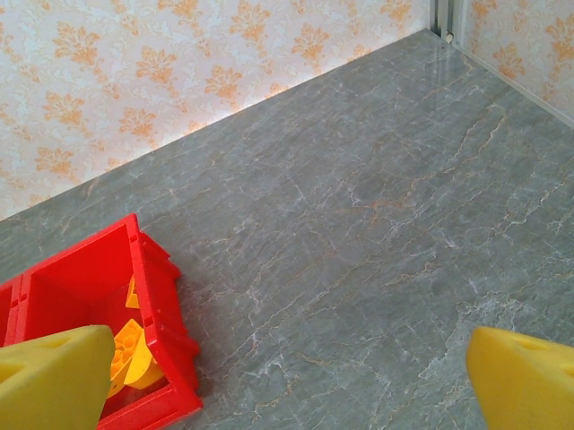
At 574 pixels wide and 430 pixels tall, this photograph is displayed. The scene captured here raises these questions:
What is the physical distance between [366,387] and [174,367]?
14.3cm

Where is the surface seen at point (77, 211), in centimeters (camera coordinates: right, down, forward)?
(-30.6, 0.0, 50.0)

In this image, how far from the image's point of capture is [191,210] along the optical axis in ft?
1.416

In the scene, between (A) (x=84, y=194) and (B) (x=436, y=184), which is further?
(A) (x=84, y=194)

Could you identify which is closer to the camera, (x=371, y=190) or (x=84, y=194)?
(x=371, y=190)

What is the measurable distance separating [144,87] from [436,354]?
484mm

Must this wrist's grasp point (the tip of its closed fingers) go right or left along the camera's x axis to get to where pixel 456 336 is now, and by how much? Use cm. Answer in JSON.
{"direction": "right", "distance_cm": 12.6}

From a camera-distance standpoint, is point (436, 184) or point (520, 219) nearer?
point (520, 219)

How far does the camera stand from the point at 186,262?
0.386m

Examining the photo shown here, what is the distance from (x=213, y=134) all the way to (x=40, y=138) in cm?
24.8

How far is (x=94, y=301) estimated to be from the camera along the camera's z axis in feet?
1.227

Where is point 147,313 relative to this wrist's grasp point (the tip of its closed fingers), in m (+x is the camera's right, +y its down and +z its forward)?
(-0.108, 0.041, 0.168)

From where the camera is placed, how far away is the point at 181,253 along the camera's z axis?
0.394m

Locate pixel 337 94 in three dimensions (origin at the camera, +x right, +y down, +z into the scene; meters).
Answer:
(0.065, -0.163, 0.485)

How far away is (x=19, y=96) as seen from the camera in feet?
1.501

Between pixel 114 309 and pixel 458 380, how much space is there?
32.7 cm

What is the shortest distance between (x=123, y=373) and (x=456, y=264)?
11.84 inches

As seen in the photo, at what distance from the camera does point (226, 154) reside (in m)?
0.477

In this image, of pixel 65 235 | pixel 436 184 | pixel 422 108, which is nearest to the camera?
pixel 436 184

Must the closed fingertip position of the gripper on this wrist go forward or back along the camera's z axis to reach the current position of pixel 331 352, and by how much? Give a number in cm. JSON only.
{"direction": "forward", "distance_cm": 19.2}

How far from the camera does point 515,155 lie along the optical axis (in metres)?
0.345

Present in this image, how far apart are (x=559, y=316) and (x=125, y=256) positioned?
375mm

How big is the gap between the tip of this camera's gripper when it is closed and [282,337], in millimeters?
224

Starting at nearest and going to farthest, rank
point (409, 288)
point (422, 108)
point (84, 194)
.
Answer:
1. point (409, 288)
2. point (422, 108)
3. point (84, 194)

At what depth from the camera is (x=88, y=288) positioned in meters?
0.360

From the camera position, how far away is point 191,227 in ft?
1.361

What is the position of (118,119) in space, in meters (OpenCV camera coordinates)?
(-0.254, -0.137, 0.515)
